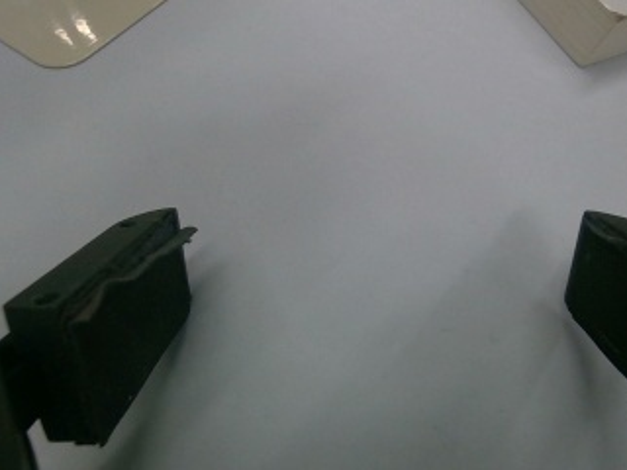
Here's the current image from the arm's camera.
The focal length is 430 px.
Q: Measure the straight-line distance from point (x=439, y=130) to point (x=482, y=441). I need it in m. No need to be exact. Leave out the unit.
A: 0.08
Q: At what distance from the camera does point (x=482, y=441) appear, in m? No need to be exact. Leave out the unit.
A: 0.09
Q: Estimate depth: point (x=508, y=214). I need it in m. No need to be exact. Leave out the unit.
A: 0.11
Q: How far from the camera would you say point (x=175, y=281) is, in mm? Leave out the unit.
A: 85
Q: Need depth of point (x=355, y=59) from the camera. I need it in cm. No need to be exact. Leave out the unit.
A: 13
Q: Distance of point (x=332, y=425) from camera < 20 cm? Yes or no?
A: Yes
